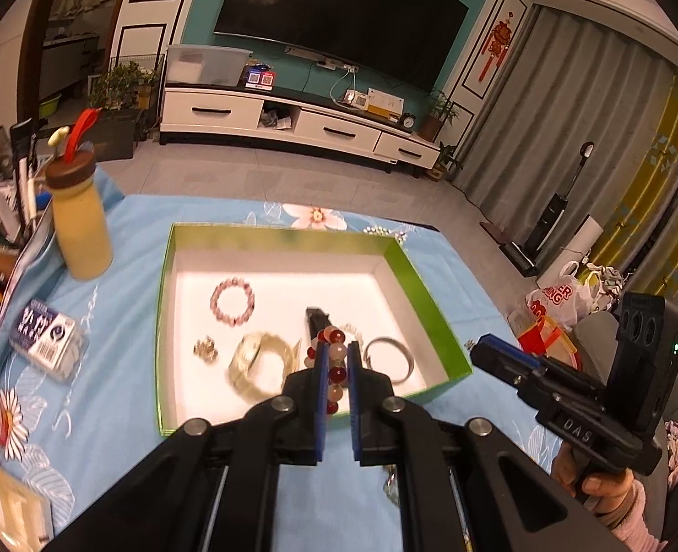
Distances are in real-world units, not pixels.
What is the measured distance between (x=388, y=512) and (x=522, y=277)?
1.999 m

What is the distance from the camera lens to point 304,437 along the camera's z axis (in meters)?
0.070

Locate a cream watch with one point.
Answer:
(263,361)

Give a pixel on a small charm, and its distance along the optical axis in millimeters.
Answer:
[206, 349], 232 millimeters

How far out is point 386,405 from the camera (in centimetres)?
7.8

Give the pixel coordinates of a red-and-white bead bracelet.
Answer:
(333, 367)

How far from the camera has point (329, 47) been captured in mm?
1402

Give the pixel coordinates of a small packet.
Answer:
(46,340)

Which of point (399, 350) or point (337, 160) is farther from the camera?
point (337, 160)

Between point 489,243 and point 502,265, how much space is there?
0.830 ft

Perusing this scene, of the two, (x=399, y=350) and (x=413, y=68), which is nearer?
(x=399, y=350)

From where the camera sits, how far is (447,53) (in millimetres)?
1573

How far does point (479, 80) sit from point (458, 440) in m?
2.824

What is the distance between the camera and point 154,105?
1.207 meters

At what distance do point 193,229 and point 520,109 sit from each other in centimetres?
273.8

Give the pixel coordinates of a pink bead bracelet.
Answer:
[232, 297]

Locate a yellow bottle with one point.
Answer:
[78,216]

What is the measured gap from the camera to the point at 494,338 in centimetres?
18.1

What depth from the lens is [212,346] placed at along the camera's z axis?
234 mm

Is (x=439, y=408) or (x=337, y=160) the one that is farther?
(x=337, y=160)

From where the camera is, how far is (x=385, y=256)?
1.249 ft

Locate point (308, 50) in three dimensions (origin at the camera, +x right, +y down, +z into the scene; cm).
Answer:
(-19.2, -147.4, 139.9)

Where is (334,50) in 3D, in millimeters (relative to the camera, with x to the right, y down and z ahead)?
(-25, -1497, 1425)
